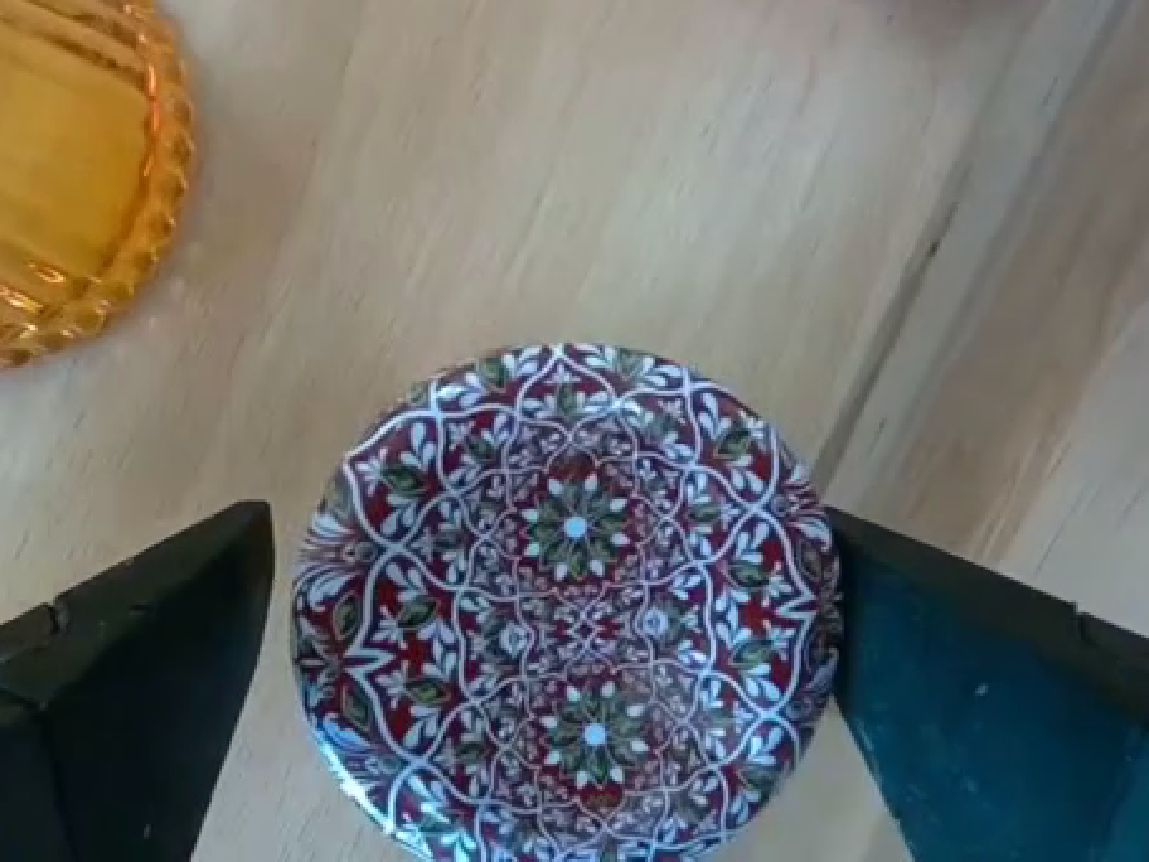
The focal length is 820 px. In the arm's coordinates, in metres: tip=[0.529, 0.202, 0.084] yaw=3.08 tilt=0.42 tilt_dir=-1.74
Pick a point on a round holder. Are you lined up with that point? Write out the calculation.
Round holder: at (570, 621)
Where the gripper would land: (536, 559)
Error right in the picture ≈ 0.001 m
Error up in the picture ≈ -0.004 m
Picture right, in the arm's axes = (cos(yaw), sin(yaw)) = (cos(3.08), sin(3.08)) = (-0.998, 0.062)
Picture up, in the arm's axes = (-sin(yaw), cos(yaw)) = (-0.062, -0.998)
Move = error right · picture right + error up · picture up = 0.001 · (-0.998, 0.062) + (-0.004) · (-0.062, -0.998) = (-0.001, 0.004) m
Goal = tip + move = (0.529, 0.202) + (-0.001, 0.004) = (0.528, 0.206) m
Length of the move = √((-0.001)² + 0.004²) = 0.004 m
Lined up (within 0.02 m)? 0.004 < 0.02, so yes
